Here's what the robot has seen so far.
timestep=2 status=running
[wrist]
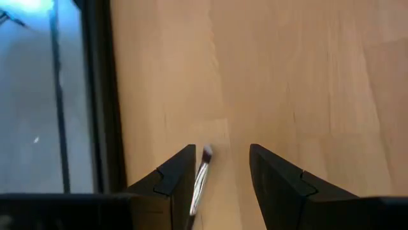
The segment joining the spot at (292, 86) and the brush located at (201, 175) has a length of 10.4 centimetres.
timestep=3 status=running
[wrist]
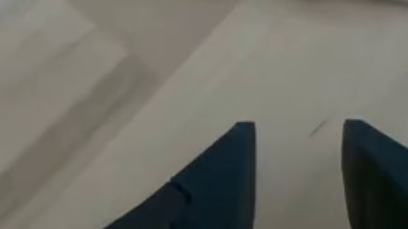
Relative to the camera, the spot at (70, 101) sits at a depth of 12.6 centimetres.
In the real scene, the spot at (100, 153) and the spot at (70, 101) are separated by 1.6 centimetres, point to point.
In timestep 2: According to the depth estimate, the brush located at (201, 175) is 17.8 centimetres from the camera.
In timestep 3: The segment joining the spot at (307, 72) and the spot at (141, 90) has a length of 4.3 centimetres.
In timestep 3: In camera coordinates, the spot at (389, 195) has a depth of 7.9 centimetres.
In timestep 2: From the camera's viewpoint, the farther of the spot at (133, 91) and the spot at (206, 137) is the spot at (133, 91).
